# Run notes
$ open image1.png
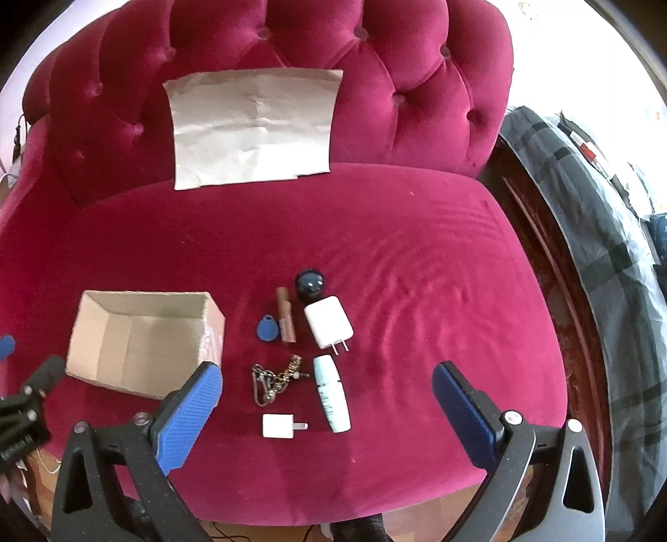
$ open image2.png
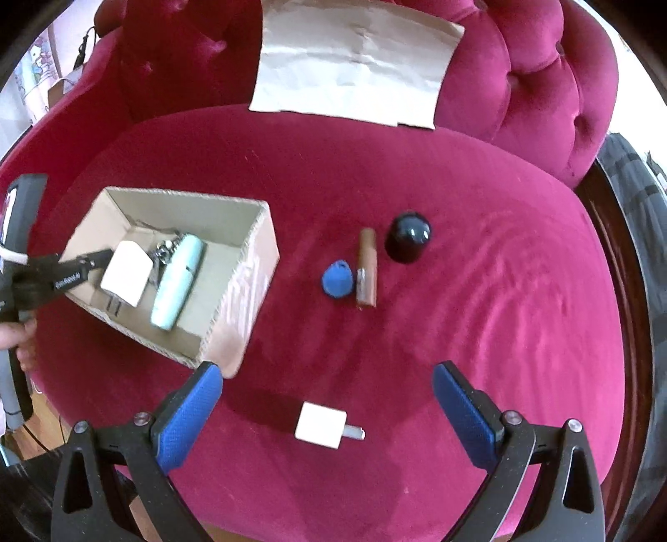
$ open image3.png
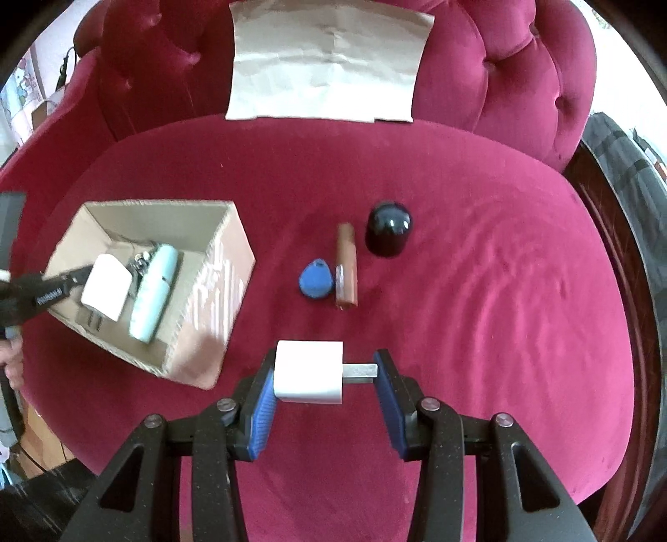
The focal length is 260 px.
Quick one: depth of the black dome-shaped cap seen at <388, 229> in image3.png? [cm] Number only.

19.7

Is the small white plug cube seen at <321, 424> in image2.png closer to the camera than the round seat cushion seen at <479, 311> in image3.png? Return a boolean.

True

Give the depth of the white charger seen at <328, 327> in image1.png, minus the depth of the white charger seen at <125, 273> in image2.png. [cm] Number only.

11.8

